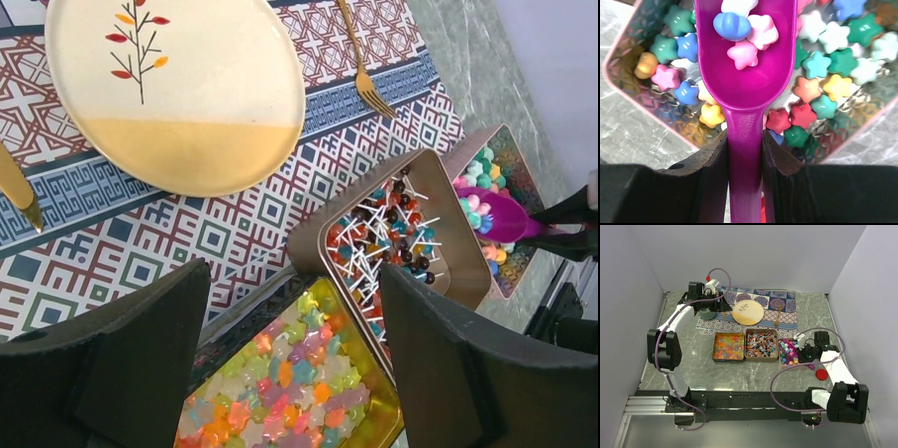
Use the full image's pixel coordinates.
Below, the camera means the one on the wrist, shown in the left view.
Prompt: Before grasping the patterned cloth near (242, 232), should you move the gripper right? True or false?
Response: False

Prompt: Distance the end effector must still advance to draw even with the patterned cloth near (242, 232)? Measure in mm. Roughly is fine. Answer in a sentence.
Response: The fingertips would draw even with the patterned cloth near (242, 232) after a forward move of 126mm.

